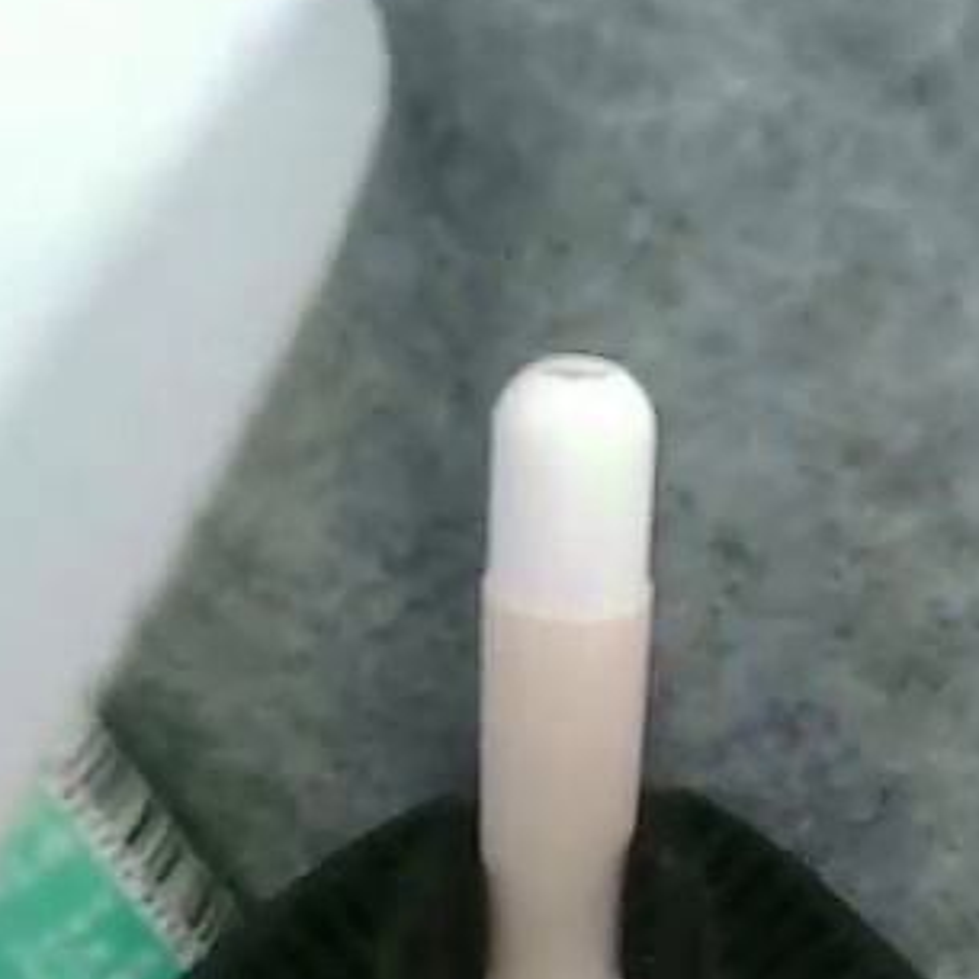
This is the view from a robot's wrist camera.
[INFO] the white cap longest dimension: 18 millimeters.
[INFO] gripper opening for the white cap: 11 millimeters.
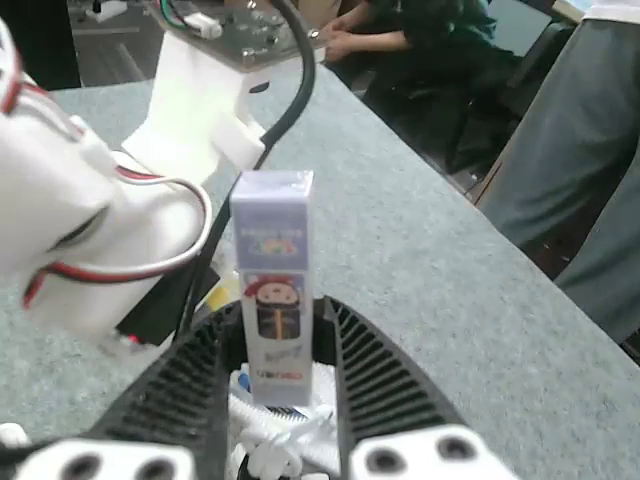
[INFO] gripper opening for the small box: 18 millimeters.
